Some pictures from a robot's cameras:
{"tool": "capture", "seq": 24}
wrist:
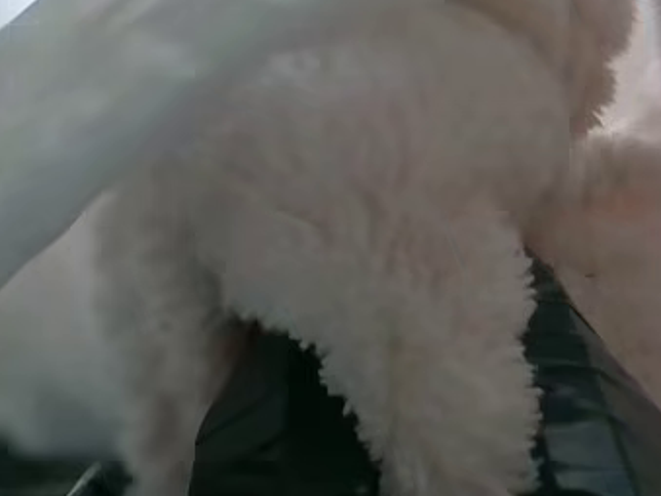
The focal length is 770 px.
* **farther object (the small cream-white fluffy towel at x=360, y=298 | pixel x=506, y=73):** Pixel x=506, y=73.
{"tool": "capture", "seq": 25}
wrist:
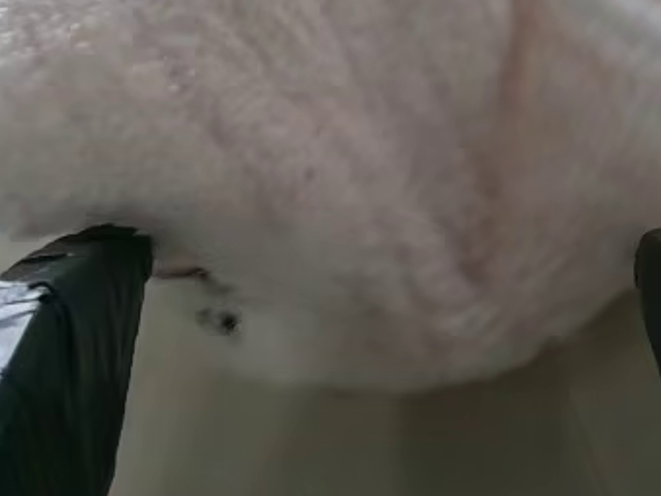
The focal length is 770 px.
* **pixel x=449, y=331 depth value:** 9.6 centimeters.
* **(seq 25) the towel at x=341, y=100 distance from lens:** 8.4 centimeters.
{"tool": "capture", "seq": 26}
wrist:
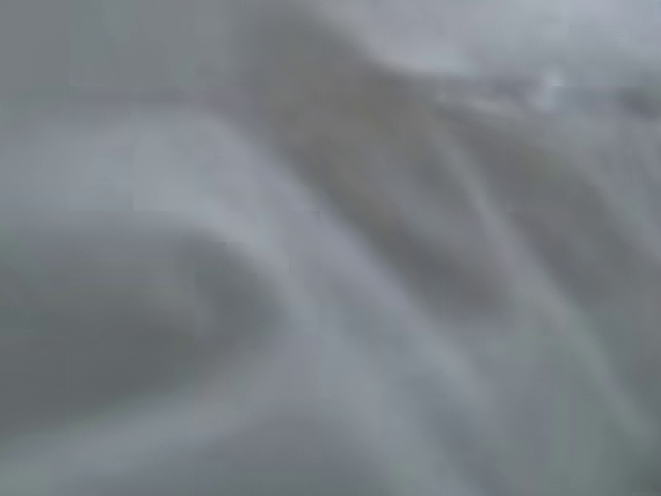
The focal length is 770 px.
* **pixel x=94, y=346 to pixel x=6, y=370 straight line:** 0.7 centimeters.
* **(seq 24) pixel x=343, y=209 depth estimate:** 6.6 centimeters.
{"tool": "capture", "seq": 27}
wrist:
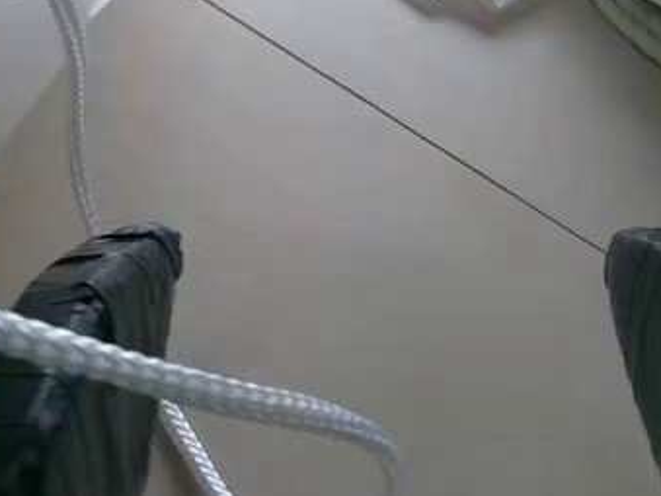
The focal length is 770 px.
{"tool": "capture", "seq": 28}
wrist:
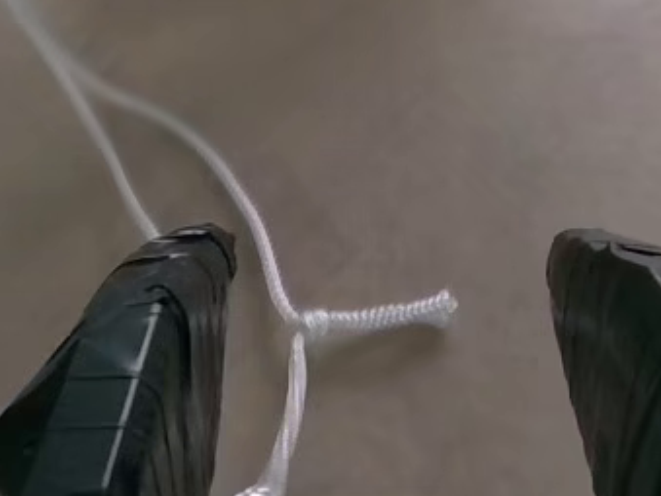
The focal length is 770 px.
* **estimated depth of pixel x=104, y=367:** 6.5 centimeters.
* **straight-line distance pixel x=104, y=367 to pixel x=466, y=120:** 11.5 centimeters.
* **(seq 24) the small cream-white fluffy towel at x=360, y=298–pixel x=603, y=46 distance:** 5.9 centimeters.
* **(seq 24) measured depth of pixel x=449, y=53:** 7.8 centimeters.
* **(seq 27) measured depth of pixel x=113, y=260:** 8.4 centimeters.
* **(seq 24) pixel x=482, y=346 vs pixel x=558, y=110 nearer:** Pixel x=482, y=346.
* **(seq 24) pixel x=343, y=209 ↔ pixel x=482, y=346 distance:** 1.6 centimeters.
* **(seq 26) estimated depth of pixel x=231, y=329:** 6.7 centimeters.
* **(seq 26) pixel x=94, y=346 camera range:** 6.6 centimeters.
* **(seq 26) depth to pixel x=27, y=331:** 6.7 centimeters.
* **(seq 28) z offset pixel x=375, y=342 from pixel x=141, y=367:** 7.8 centimeters.
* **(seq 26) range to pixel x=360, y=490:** 5.9 centimeters.
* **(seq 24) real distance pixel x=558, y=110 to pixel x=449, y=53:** 1.9 centimeters.
